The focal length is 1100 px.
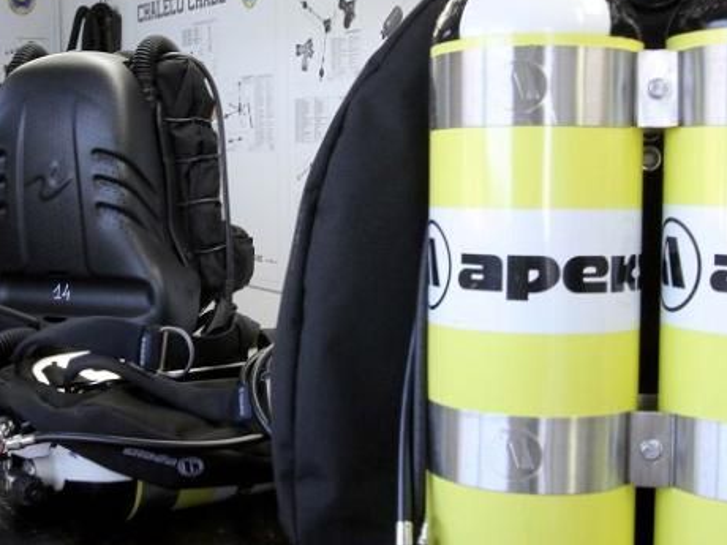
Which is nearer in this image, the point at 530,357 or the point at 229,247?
the point at 530,357

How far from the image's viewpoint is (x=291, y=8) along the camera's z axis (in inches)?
200

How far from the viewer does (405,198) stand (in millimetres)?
834

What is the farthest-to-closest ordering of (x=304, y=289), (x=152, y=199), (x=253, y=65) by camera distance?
(x=253, y=65), (x=152, y=199), (x=304, y=289)

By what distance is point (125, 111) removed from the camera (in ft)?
6.25

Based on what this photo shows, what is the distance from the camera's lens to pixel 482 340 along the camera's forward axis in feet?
2.45

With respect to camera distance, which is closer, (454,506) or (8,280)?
(454,506)

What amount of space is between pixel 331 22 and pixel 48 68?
9.74 ft

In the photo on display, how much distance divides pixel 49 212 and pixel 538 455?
4.58 ft

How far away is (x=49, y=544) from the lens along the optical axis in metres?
1.31

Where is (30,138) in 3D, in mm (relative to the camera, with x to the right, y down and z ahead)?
(-605, -244, 1954)

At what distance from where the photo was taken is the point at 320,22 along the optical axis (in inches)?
192

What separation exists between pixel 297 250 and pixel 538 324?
213 mm

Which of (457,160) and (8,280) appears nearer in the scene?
(457,160)

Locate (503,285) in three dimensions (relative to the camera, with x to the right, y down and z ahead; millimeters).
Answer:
(91, 8, 737)

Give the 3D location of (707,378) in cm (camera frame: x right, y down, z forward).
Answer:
(22, 7, 74)

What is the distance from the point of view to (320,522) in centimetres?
86

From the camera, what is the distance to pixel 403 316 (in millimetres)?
854

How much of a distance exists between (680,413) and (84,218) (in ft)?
4.49

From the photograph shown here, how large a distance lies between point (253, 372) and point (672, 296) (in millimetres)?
589

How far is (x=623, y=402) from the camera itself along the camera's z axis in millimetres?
763

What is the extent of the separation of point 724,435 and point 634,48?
257mm

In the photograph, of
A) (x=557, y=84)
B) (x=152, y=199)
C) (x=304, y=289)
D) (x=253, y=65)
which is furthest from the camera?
(x=253, y=65)
